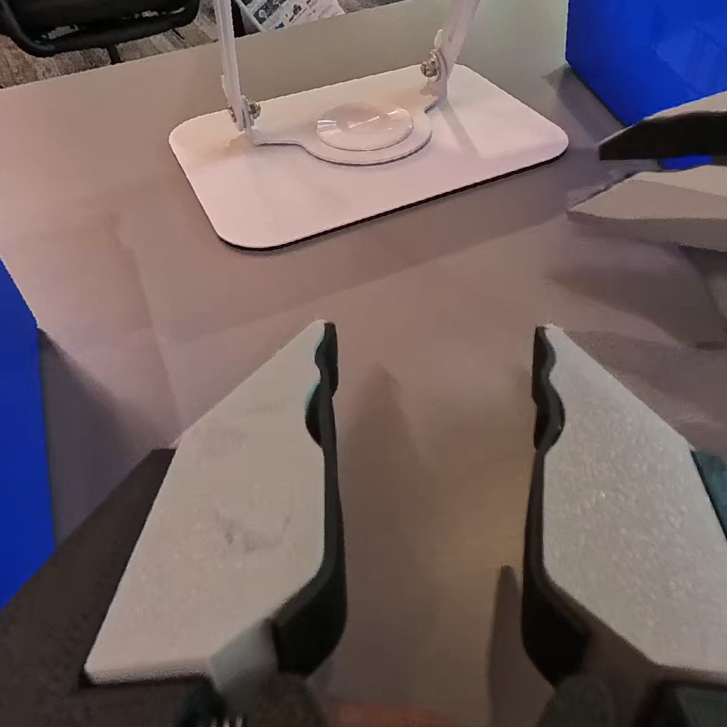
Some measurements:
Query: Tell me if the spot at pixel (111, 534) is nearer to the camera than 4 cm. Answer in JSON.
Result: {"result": false}
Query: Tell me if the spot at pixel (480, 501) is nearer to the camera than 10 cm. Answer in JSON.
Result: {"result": false}
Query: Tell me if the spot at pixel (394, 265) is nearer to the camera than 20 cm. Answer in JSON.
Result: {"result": false}
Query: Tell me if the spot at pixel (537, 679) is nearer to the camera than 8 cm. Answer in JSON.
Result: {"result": false}
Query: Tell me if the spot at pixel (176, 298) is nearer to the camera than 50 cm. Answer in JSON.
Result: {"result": true}
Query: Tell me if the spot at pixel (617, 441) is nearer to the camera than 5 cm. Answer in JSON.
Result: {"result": false}
